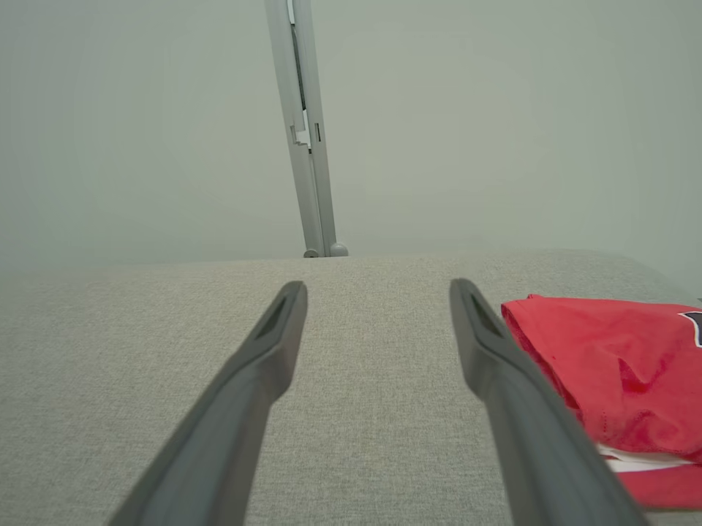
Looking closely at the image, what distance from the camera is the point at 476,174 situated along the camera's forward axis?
2.348 ft

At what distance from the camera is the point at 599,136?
0.66 metres

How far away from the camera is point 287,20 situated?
24.41 inches

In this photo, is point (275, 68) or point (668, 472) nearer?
point (668, 472)

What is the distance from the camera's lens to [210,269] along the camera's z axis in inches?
19.66

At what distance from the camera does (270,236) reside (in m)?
0.81

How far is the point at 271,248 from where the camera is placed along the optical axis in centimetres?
82.6

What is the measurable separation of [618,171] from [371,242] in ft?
1.70

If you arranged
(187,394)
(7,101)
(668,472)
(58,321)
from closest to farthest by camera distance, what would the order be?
(668,472)
(187,394)
(58,321)
(7,101)

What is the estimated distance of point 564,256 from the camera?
0.46 metres

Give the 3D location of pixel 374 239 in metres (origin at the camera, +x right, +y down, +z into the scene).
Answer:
(0.051, -0.052, 0.808)

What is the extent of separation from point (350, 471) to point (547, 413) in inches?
7.66

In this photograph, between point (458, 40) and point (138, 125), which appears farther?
point (138, 125)

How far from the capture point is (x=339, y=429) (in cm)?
25.2

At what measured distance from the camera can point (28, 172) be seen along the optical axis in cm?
78.6

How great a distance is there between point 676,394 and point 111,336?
47.9 centimetres

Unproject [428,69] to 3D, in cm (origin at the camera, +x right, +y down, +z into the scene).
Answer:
(13.8, -34.6, 63.8)

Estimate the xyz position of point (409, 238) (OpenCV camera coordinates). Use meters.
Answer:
(0.130, -0.053, 0.797)

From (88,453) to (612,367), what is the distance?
1.185 ft

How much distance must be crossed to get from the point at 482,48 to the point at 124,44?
0.64 m

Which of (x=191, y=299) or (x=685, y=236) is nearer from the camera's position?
(x=191, y=299)

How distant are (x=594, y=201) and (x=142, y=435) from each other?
83.2 cm

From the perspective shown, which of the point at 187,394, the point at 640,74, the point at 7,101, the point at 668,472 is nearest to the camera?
the point at 668,472
